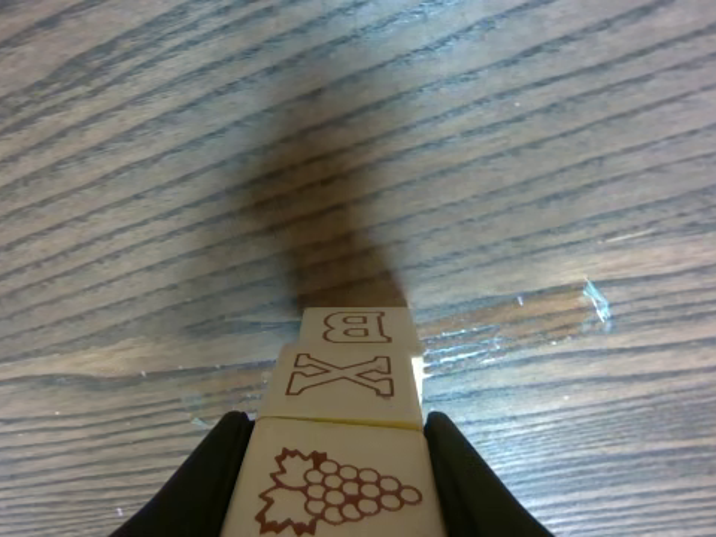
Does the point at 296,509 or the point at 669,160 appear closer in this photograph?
the point at 296,509

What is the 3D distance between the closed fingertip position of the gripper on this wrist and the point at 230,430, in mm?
20

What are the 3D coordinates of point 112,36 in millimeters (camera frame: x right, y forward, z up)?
(-62, 117, 59)

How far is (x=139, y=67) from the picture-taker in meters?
0.120

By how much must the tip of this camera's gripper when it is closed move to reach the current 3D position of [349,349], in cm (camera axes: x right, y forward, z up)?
(0.6, 1.5, 1.6)

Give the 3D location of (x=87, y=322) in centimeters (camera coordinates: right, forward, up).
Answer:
(-8.3, 14.2, -1.7)

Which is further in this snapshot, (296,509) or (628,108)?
(628,108)

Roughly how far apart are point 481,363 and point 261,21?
11.3 centimetres

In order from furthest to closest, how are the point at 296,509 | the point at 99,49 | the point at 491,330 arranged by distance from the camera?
1. the point at 491,330
2. the point at 99,49
3. the point at 296,509

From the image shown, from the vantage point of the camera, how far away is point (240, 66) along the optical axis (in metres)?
0.121

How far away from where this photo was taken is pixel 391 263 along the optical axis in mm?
139

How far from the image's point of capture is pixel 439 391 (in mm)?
152

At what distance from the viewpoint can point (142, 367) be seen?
147mm

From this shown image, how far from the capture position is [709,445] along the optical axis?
0.161m

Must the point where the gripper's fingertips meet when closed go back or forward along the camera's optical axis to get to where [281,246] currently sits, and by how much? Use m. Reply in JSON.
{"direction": "forward", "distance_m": 0.041}

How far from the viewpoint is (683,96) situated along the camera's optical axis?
0.415ft

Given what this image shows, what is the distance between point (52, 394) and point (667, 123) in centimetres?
19.5

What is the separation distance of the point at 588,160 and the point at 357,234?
0.208 ft

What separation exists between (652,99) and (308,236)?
94mm

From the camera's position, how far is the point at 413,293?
142mm

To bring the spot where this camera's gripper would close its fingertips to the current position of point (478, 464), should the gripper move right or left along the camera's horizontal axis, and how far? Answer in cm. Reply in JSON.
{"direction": "right", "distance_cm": 2.6}

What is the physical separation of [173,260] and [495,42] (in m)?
0.103

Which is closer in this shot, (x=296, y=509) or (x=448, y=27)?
(x=296, y=509)

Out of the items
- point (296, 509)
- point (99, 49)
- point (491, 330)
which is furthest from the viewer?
point (491, 330)

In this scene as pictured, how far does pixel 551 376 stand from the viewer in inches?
5.96

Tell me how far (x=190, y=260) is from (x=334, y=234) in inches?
1.67

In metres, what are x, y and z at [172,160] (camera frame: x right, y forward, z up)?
(-0.050, 0.128, 0.029)
